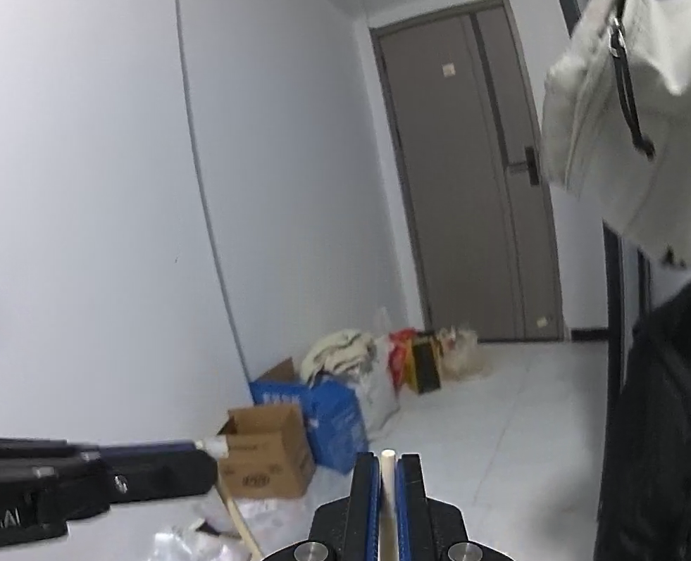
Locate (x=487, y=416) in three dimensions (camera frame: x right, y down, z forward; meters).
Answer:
(0.567, 0.535, 1.607)

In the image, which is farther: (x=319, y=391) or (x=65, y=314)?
(x=319, y=391)

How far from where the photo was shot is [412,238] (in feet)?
8.455

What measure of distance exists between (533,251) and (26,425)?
236.0 cm

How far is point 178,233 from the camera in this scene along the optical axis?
4.157 ft

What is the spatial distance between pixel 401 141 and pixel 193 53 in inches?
57.09

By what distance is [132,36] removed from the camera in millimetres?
1115

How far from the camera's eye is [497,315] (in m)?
2.439

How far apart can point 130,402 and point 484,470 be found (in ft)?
3.620

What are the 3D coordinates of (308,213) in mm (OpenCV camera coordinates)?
(-163, -291, 1868)

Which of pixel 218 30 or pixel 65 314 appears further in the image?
pixel 218 30

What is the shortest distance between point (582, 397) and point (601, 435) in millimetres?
316

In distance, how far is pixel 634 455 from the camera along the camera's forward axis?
334 millimetres

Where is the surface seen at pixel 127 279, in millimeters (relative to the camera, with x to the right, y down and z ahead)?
(-602, -22, 1096)

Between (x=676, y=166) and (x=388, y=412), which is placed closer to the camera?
(x=676, y=166)

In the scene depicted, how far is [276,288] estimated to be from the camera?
1.644 metres

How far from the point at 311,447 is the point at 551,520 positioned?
778 millimetres

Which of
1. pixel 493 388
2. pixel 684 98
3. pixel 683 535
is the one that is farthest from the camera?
pixel 493 388

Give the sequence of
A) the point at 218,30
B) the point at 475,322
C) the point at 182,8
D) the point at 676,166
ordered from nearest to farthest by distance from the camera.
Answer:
the point at 676,166, the point at 182,8, the point at 218,30, the point at 475,322

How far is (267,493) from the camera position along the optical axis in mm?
1133

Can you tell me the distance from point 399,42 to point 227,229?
67.20 inches

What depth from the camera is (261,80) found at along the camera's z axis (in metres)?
1.667

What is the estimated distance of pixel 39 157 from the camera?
875 mm
